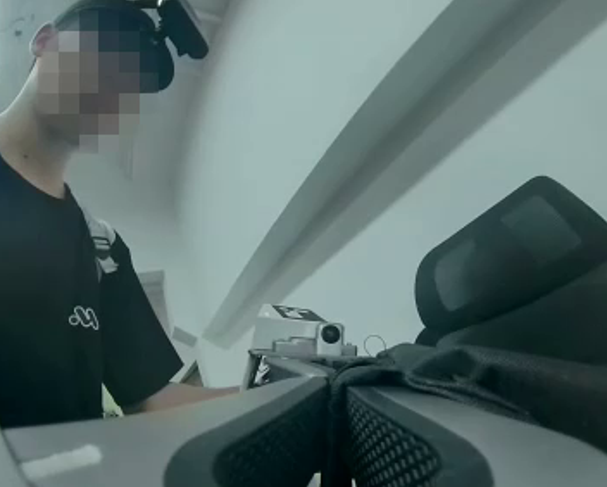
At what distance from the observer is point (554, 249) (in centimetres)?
31.5

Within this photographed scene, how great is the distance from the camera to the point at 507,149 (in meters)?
0.432

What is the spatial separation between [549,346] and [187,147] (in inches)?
104.51

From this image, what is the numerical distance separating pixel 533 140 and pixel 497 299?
33.1 centimetres

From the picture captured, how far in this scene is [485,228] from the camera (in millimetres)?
438

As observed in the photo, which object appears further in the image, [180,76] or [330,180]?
[180,76]

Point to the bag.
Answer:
(600, 399)

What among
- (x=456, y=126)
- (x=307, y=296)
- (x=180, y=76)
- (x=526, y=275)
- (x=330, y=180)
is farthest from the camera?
(x=180, y=76)

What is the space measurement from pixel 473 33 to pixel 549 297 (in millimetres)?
586

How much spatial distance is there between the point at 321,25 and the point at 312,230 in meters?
0.710

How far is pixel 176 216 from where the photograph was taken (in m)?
2.848

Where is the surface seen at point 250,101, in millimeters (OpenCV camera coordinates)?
(-246, -637, 1106)

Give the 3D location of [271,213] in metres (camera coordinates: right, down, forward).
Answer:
(-0.115, -0.108, 0.934)

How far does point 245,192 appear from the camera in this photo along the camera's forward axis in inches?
44.54

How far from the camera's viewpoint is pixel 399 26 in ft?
1.489

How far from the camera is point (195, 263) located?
2.080 m

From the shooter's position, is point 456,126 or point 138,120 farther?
point 138,120

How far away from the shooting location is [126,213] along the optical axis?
2.642 m
